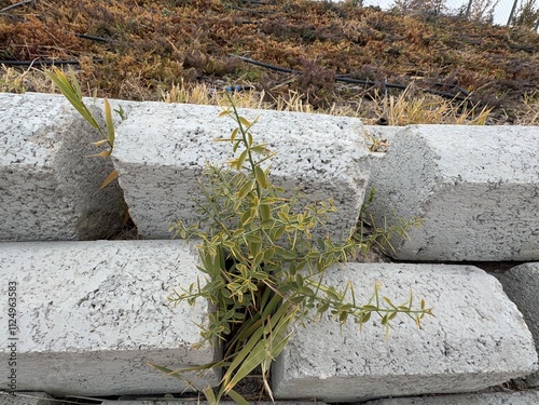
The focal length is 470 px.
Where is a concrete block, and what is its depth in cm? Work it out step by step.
Position in the image: (192, 146)
Edges: (114, 161), (369, 161)
Apparent size = 369 - 114 = 255 px
Real size ~ 37.3 cm
Depth = focal length * real size / apparent size = 470 * 37.3 / 255 = 68.7 cm
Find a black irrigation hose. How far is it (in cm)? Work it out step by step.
Position in the image: (356, 80)
Edges: (231, 54), (466, 97)
Apparent size = sqrt((466 - 231)**2 + (97 - 54)**2) = 239 px
Real size ~ 80.9 cm
Depth = focal length * real size / apparent size = 470 * 80.9 / 239 = 159.1 cm
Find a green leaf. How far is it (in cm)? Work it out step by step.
Position in the image: (109, 122)
Edges: (106, 98), (112, 146)
Apparent size = sqrt((112 - 106)**2 + (146 - 98)**2) = 48 px
Real size ~ 7.4 cm
Depth = focal length * real size / apparent size = 470 * 7.4 / 48 = 72.5 cm
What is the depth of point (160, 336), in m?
0.616
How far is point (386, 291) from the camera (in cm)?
72.4
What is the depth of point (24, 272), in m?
0.671
